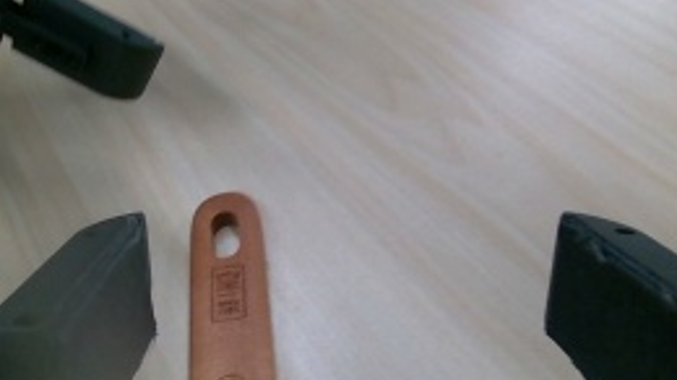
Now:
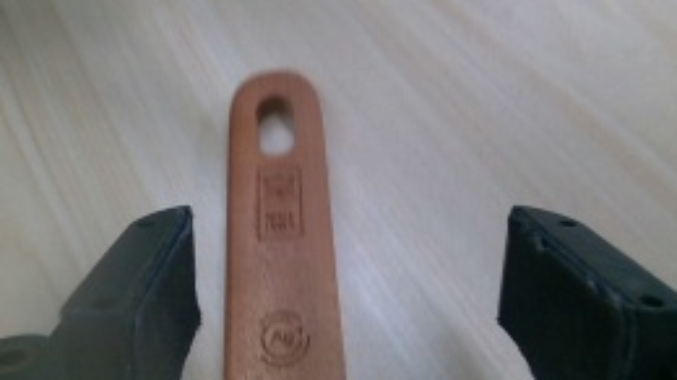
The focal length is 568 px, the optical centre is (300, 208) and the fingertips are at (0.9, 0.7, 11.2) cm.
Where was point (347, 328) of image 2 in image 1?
out of view
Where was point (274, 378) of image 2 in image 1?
out of view
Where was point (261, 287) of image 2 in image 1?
[215, 357]
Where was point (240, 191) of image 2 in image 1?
[199, 286]
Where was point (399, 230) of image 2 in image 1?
[323, 307]
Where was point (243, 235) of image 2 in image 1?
[201, 319]
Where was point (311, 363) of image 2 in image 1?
out of view
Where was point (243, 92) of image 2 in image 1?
[200, 210]
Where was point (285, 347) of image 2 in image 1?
out of view
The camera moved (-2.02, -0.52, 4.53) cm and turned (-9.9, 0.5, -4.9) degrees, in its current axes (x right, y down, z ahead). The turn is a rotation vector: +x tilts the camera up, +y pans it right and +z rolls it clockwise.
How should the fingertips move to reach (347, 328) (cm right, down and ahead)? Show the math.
Same point in image 1: out of view, so can't triangulate
Depth by eye ≈ 12.9 cm
Right of the camera = (x − centre x) × depth / focal length = (347 − 300) × 12.9 / 568 = 1.1 cm
Down from the camera = (y − centre y) × depth / focal length = (328 − 208) × 12.9 / 568 = 2.7 cm
Offset = (right, down, depth) − fingertips = (1.1, 2.7, 12.9) − (0.9, 0.7, 11.2) = (0.2, 2.0, 1.7) cm
Would the fingertips close on that exact spot? no
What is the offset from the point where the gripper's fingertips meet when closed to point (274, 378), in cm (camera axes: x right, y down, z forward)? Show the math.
Same point in image 1: out of view, so can't triangulate
Depth by eye ≈ 11.7 cm
Right of the camera = (x − centre x) × depth / focal length = (274 − 300) × 11.7 / 568 = -0.5 cm
Down from the camera = (y − centre y) × depth / focal length = (378 − 208) × 11.7 / 568 = 3.5 cm
Offset = (right, down, depth) − fingertips = (-0.5, 3.5, 11.7) − (0.9, 0.7, 11.2) = (-1.4, 2.8, 0.5) cm
Would the fingertips close on that exact spot? no
